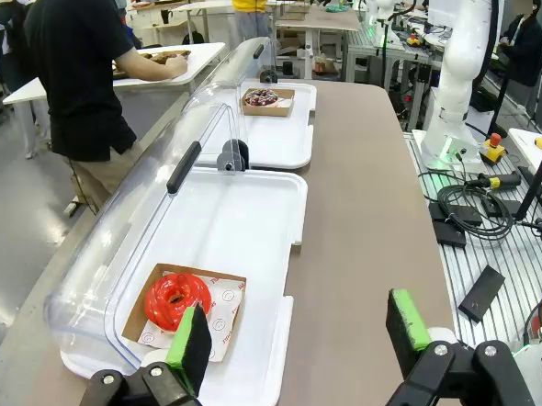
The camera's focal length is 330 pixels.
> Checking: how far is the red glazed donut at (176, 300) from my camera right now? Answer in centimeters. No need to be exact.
43 cm
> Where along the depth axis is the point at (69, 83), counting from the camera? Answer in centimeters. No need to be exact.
85 cm
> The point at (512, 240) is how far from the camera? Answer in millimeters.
718 mm
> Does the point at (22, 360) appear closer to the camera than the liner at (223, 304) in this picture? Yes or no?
no
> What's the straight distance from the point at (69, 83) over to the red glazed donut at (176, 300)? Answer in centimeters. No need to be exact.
82 cm
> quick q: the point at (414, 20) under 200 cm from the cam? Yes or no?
no
